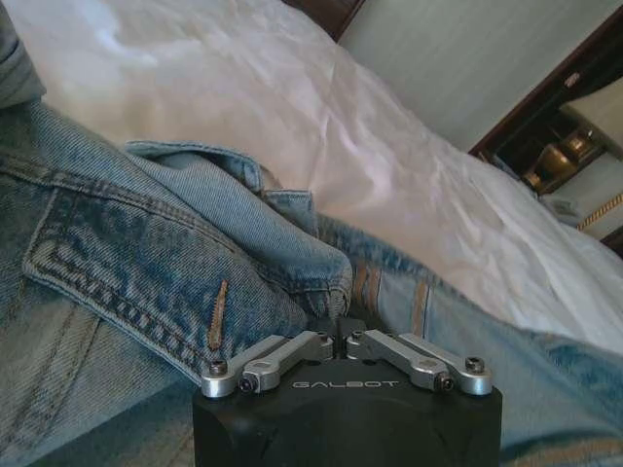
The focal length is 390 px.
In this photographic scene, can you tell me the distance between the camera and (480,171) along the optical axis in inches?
52.04

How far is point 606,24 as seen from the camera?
280.0 cm

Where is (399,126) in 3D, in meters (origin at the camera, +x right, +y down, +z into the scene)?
(0.238, -0.303, 1.048)

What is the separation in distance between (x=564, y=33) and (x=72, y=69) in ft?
12.059

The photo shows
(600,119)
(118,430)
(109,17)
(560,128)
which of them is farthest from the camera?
(560,128)

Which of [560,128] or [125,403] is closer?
[125,403]

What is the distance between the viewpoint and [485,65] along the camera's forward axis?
10.188ft

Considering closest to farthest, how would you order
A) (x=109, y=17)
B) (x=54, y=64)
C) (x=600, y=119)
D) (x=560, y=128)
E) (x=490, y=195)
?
(x=54, y=64) < (x=109, y=17) < (x=490, y=195) < (x=600, y=119) < (x=560, y=128)

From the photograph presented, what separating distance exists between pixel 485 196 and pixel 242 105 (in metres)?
0.922

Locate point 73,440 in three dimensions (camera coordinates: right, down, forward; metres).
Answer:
(-0.096, 0.082, 0.153)

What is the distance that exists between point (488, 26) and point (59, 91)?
3433mm

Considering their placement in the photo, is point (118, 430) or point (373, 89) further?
point (373, 89)

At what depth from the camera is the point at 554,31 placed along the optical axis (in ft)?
9.630

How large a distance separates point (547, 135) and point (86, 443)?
12.396 ft

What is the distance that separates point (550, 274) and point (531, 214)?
298 mm

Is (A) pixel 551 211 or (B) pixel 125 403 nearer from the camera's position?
(B) pixel 125 403

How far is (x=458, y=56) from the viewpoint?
3082 mm

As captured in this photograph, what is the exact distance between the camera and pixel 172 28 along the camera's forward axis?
0.494m

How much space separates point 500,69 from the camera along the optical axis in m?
3.111

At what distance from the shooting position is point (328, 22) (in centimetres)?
257.9

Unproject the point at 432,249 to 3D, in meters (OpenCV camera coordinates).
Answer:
(0.175, 0.018, 0.560)

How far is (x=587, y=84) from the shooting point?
2.959m
